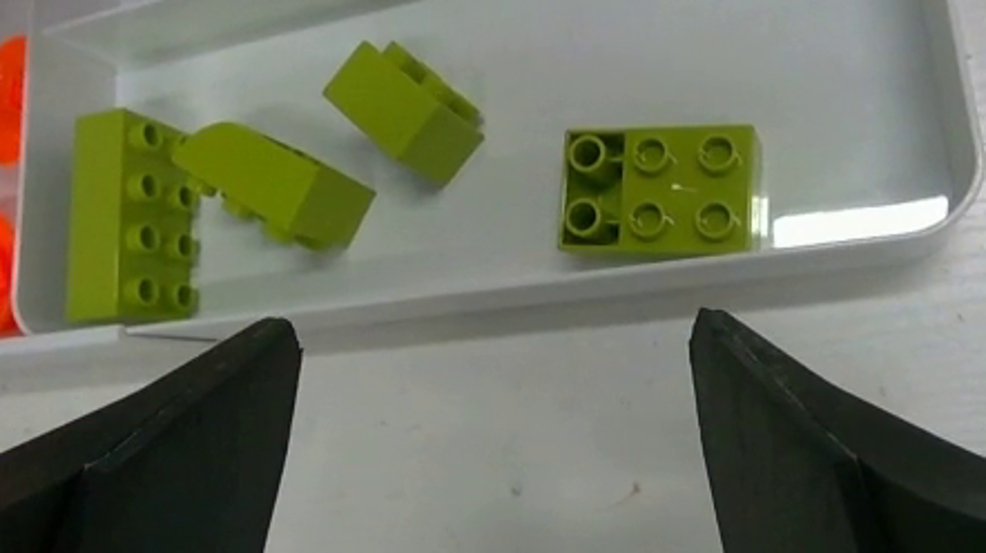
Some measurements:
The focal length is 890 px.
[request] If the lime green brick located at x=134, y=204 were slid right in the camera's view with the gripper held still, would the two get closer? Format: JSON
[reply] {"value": "yes"}
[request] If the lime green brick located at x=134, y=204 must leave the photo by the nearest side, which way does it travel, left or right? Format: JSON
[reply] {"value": "left"}
